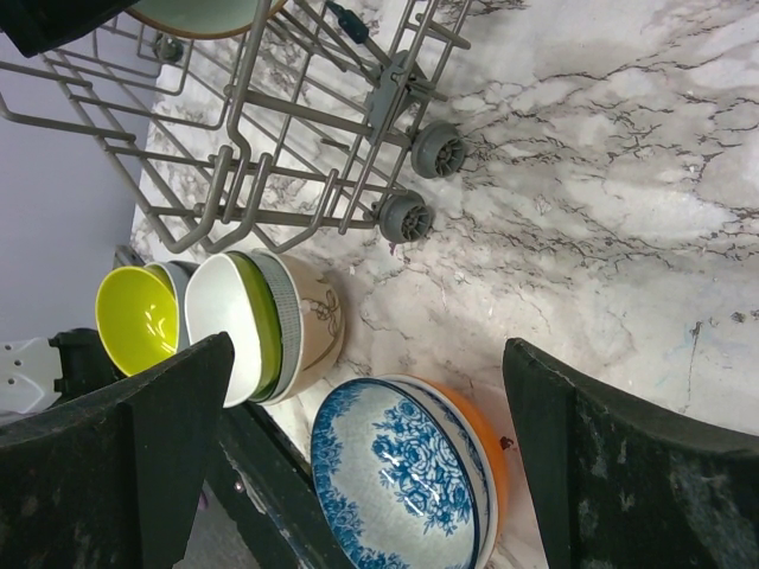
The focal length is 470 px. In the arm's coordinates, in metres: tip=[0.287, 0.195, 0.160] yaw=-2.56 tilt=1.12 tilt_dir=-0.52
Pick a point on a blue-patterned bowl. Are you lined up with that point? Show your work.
Blue-patterned bowl: at (397, 474)
Spot straight below the gripper: (557, 331)
Error right in the picture ≈ -0.096 m
Error up in the picture ≈ -0.091 m
Picture right, in the arm's axes = (cos(yaw), sin(yaw)) = (cos(-2.56), sin(-2.56)) = (-0.836, -0.549)
Picture up, in the arm's axes = (-sin(yaw), cos(yaw)) = (0.549, -0.836)
Move = error right × picture right + error up × picture up = -0.096 × (-0.836, -0.549) + (-0.091) × (0.549, -0.836) = (0.030, 0.129) m
Target = tip + move = (0.287, 0.195) + (0.030, 0.129) = (0.317, 0.324) m
Distance to move = √(0.030² + 0.129²) = 0.132 m
Lined up (within 0.02 m)? 0.132 ≥ 0.02, so no
